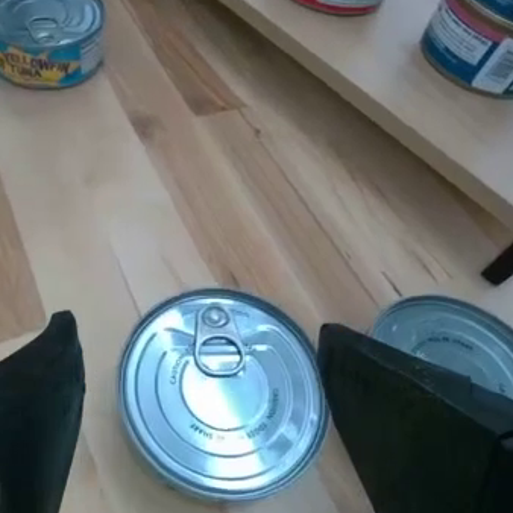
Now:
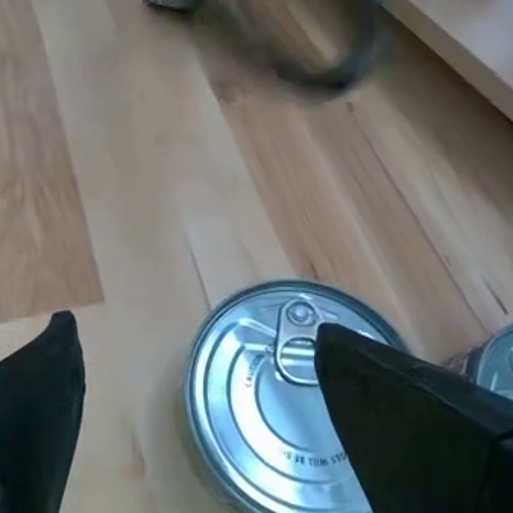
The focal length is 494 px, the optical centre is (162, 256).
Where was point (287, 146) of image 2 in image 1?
[204, 173]
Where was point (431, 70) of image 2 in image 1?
[327, 93]
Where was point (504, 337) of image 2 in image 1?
[390, 315]
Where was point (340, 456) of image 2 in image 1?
[254, 431]
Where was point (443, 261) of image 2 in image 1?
[346, 258]
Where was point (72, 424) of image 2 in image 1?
on the gripper
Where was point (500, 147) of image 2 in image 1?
[389, 155]
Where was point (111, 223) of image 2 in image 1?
[51, 258]
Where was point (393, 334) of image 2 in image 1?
[296, 327]
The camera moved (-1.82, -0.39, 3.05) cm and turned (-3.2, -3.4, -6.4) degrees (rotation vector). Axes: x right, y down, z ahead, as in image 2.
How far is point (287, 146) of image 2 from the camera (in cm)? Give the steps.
In image 1: (204, 173)
Lens distortion: small
Without the rotation = (204, 173) rotated by (3.2, 3.4, 6.4) degrees = (245, 151)
Shift in x = 245 - 287 = -42 px
Pixels from centre = 245 - 162 = 83 px
Depth = (focal length * move right - pixels from centre * move ahead) / shift = (494 * (-1.82) - 83 * 3.05) / (-42) = (-899.08 - 253.15) / (-42) = -1152.23 / (-42) = 27.4 cm
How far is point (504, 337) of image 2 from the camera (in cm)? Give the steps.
In image 1: (390, 315)
Lens distortion: small
Without the rotation = (390, 315) rotated by (3.2, 3.4, 6.4) degrees = (418, 316)
Shift in x = 418 - 504 = -86 px
Pixels from centre = 418 - 162 = 256 px
Depth = (focal length * move right - pixels from centre * move ahead) / shift = (494 * (-1.82) - 256 * 3.05) / (-86) = (-899.08 - 780.8) / (-86) = -1679.88 / (-86) = 19.5 cm
